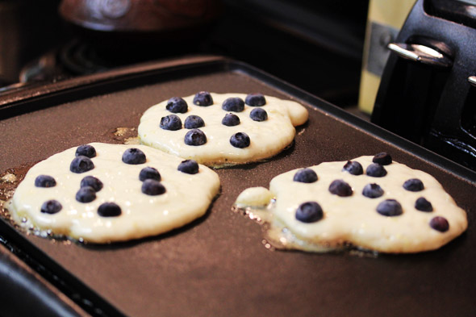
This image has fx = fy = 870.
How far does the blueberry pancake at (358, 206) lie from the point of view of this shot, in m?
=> From the lens, the blueberry pancake at (358, 206) is about 0.477 m away.
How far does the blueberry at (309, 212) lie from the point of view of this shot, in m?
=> From the lens, the blueberry at (309, 212) is about 0.465 m away.
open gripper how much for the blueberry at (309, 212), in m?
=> Width-wise, the blueberry at (309, 212) comes in at 0.014 m.
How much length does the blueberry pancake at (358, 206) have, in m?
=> A ruler laid along the blueberry pancake at (358, 206) would read about 0.124 m.
